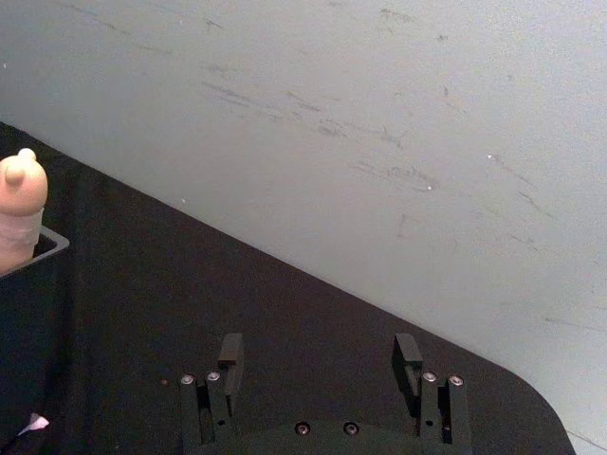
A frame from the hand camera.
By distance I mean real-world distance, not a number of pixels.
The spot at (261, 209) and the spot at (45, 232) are 29.6 cm apart.
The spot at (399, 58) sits 35.0 cm from the camera.
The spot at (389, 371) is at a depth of 35.6 cm.
